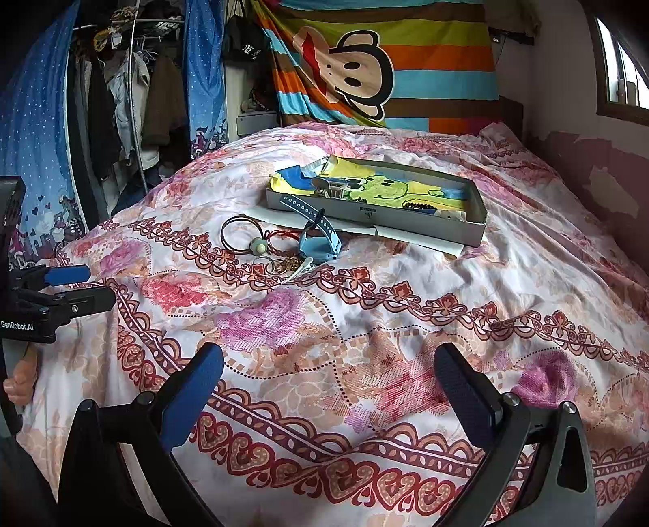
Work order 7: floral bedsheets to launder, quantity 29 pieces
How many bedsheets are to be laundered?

The work order lists 29 pieces.

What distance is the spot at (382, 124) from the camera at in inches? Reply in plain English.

54.5 in, roughly.

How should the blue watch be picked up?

Gently, by its strap

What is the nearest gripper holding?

Its jaws are open and it isn't holding anything.

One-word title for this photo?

Bedroom

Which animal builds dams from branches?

The beaver

